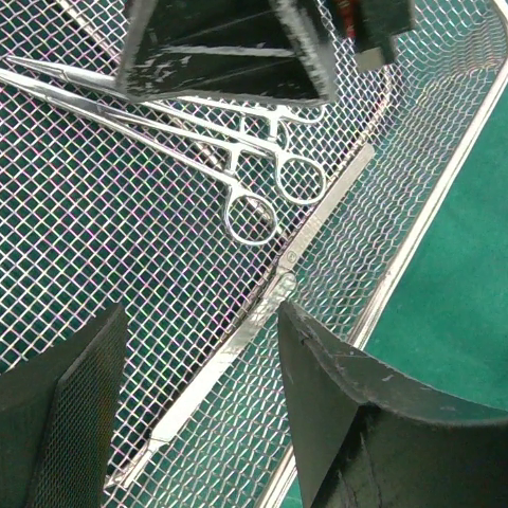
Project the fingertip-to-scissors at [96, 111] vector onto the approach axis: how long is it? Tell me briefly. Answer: 4.0 inches ahead.
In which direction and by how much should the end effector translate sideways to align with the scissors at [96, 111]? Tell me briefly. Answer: Maybe 1.9 inches left.
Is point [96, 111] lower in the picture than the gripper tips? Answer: No.
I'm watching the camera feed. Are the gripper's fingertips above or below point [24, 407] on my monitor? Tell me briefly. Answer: The gripper's fingertips appear above point [24, 407] in the picture.
